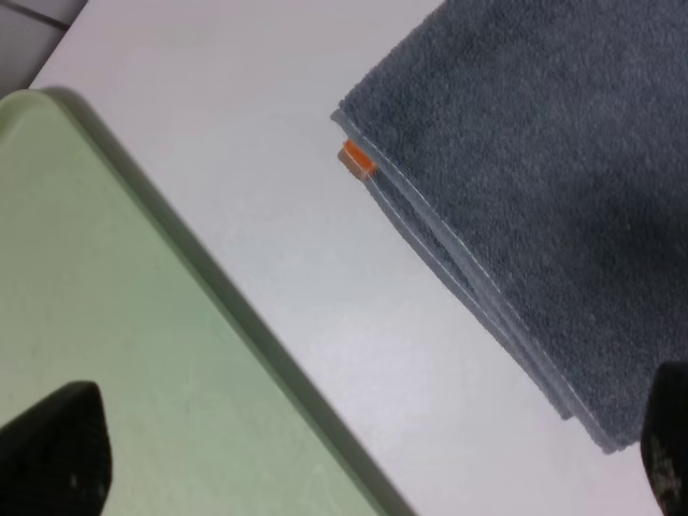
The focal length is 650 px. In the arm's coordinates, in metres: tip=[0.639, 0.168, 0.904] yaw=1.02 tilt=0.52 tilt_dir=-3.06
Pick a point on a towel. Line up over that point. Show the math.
Towel: at (536, 183)
Where the gripper would land: (481, 333)
Error right in the image ~ 0.024 m
Error up in the image ~ 0.062 m
Image right, in the arm's axes = (cos(yaw), sin(yaw)) = (cos(1.02), sin(1.02)) = (0.523, 0.852)
Image up, in the arm's axes = (-sin(yaw), cos(yaw)) = (-0.852, 0.523)
Move = error right * image right + error up * image up = 0.024 * (0.523, 0.852) + 0.062 * (-0.852, 0.523) = (-0.040, 0.053) m
Target = tip + move = (0.639, 0.168) + (-0.040, 0.053) = (0.599, 0.221) m
Distance to move = sqrt((-0.040)**2 + 0.053**2) = 0.066 m
Lined up before the move (within 0.02 m)? 0.066 >= 0.02, so no
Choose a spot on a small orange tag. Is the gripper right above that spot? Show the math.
Small orange tag: at (356, 160)
Where the gripper would land: (481, 333)
Error right in the image ~ -0.053 m
Error up in the image ~ 0.077 m
Image right, in the arm's axes = (cos(yaw), sin(yaw)) = (cos(1.02), sin(1.02)) = (0.523, 0.852)
Image up, in the arm's axes = (-sin(yaw), cos(yaw)) = (-0.852, 0.523)
Move = error right * image right + error up * image up = -0.053 * (0.523, 0.852) + 0.077 * (-0.852, 0.523) = (-0.093, -0.005) m
Target = tip + move = (0.639, 0.168) + (-0.093, -0.005) = (0.546, 0.163) m
Distance to move = sqrt((-0.093)**2 + (-0.005)**2) = 0.093 m
Lined up (within 0.02 m)? 0.093 >= 0.02, so no
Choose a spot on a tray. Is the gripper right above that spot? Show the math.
Tray: at (130, 324)
Where the gripper would land: (481, 333)
Error right in the image ~ -0.184 m
Error up in the image ~ 0.001 m
Image right, in the arm's axes = (cos(yaw), sin(yaw)) = (cos(1.02), sin(1.02)) = (0.523, 0.852)
Image up, in the arm's axes = (-sin(yaw), cos(yaw)) = (-0.852, 0.523)
Move = error right * image right + error up * image up = -0.184 * (0.523, 0.852) + 0.001 * (-0.852, 0.523) = (-0.097, -0.156) m
Target = tip + move = (0.639, 0.168) + (-0.097, -0.156) = (0.542, 0.012) m
Distance to move = sqrt((-0.097)**2 + (-0.156)**2) = 0.184 m
Lined up (within 0.02 m)? 0.184 >= 0.02, so no
